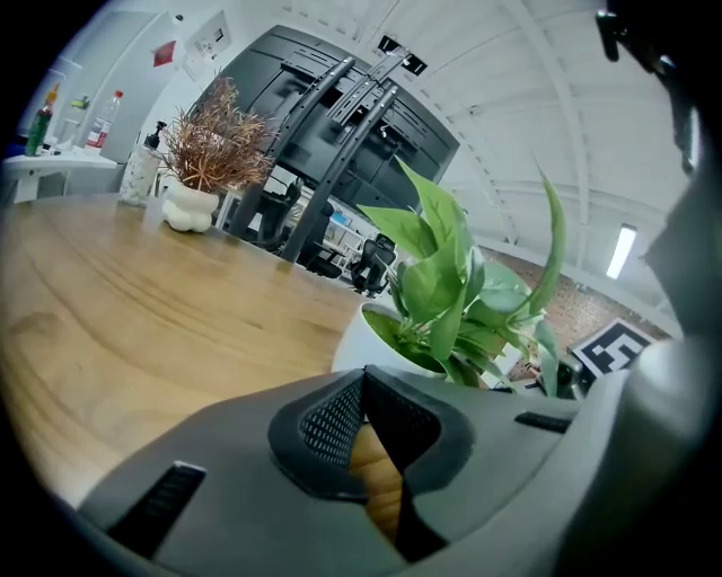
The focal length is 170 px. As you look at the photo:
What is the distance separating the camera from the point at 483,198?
2.833 meters

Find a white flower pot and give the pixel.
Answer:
[368,337]

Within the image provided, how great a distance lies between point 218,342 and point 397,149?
35.02 inches

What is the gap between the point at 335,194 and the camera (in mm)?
629

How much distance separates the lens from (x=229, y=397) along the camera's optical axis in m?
0.089

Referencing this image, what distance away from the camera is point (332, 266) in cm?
216.7

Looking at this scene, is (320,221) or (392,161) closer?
(392,161)

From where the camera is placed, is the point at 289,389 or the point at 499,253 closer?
the point at 289,389

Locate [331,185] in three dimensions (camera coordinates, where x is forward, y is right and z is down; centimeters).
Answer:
(52.0, -10.7, -34.4)

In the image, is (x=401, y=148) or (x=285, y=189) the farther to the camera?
(x=285, y=189)

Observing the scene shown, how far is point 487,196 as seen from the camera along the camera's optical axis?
2400mm

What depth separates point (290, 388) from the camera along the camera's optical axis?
0.077 metres

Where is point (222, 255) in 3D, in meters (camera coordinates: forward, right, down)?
(0.255, -0.253, -0.058)

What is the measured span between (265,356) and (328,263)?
81.15 inches

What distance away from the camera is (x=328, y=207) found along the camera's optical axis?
2052 mm

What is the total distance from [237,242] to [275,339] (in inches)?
12.29

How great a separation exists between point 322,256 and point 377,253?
0.795 metres

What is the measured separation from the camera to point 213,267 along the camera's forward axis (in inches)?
8.20
